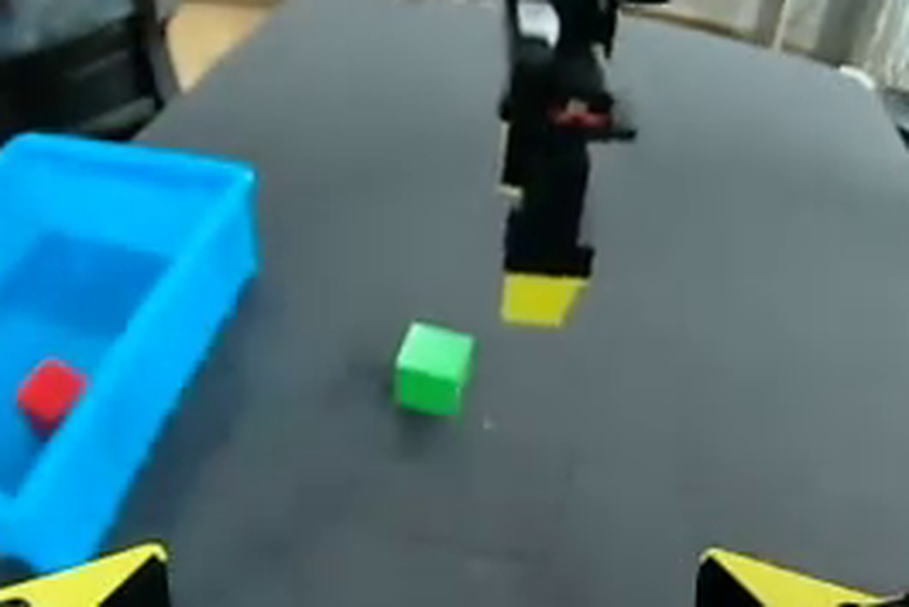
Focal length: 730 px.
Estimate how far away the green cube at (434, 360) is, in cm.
35.7
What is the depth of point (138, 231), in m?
0.41
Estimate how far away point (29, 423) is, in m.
0.30
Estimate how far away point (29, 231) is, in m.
0.41
